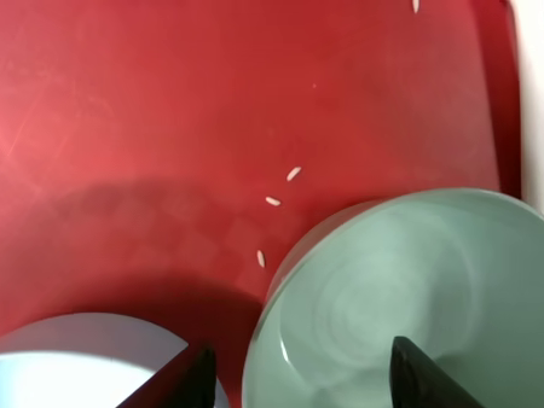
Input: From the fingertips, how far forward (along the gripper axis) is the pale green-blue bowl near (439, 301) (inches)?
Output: 2.5 in
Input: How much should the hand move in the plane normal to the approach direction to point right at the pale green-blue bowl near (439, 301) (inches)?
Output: Right by 2.3 in, then down by 1.3 in
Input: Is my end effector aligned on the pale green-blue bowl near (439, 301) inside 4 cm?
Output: No
